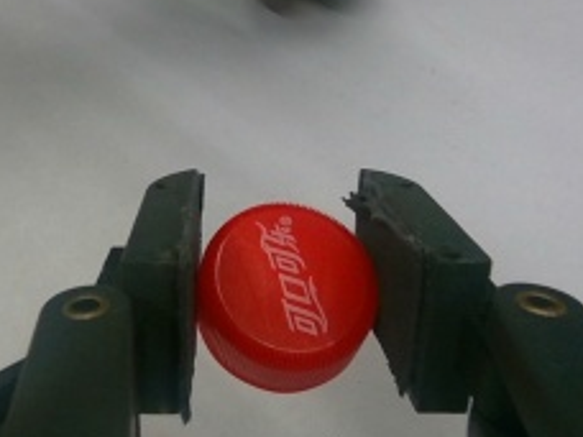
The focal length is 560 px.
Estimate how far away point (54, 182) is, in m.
0.20
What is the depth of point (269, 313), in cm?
8.1
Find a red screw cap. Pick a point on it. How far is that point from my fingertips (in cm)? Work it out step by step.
Where the fingertips would meet: pixel (273, 215), depth ≈ 11.2 cm
Red screw cap: pixel (285, 295), depth ≈ 8.3 cm
Ahead = object depth - fingertip depth = 8.3 - 11.2 = -2.9 cm
Right of the fingertips ≈ 0.0 cm
Down from the fingertips ≈ 1.0 cm
Total distance = √(ahead² + right² + down²) = √((-2.9)² + 0.0² + 1.0²) = 3.1 cm
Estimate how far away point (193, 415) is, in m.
0.15
